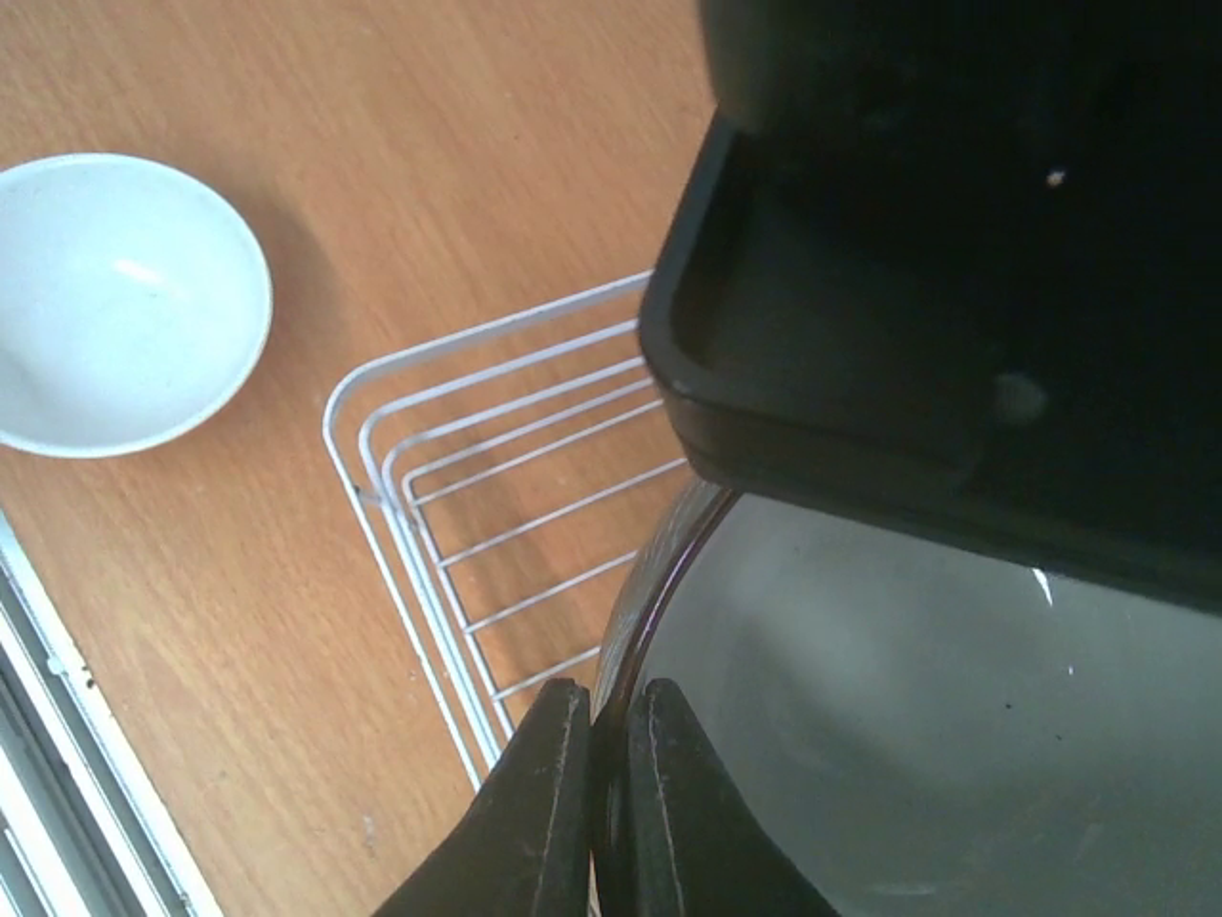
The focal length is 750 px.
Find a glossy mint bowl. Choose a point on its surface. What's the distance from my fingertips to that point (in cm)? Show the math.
Where the fingertips would meet: at (610, 719), depth ≈ 9.5 cm
Glossy mint bowl: at (134, 276), depth ≈ 30.7 cm
Ahead = object depth − fingertip depth = 30.7 − 9.5 = 21.2 cm
Right of the fingertips ≈ -19.5 cm
Down from the fingertips ≈ -10.7 cm
Total distance = √(ahead² + right² + down²) = √(21.2² + (-19.5)² + (-10.7)²) = 30.7 cm
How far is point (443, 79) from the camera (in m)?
0.381
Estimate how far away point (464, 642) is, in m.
0.320
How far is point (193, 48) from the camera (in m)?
0.353
